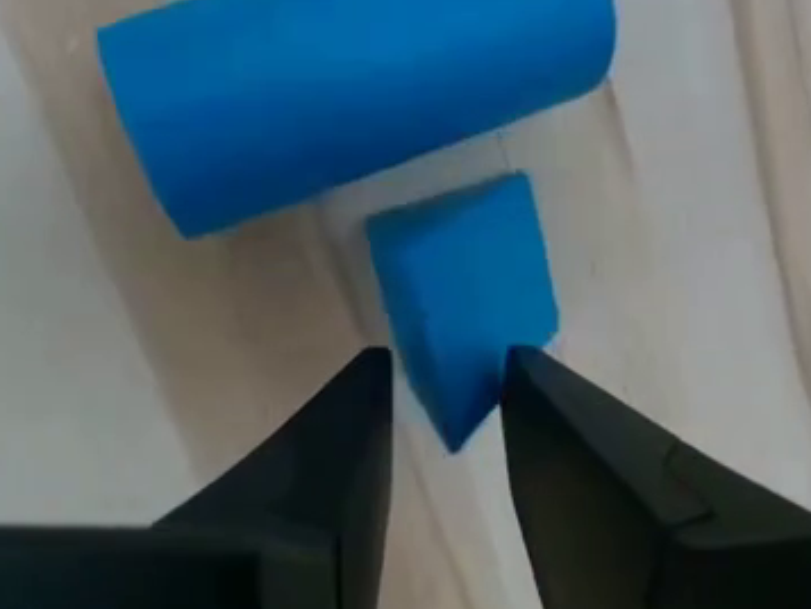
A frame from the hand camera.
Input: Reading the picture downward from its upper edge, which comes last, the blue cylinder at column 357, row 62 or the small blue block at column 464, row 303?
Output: The small blue block.
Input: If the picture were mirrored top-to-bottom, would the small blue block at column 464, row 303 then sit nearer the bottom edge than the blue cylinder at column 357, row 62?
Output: No.
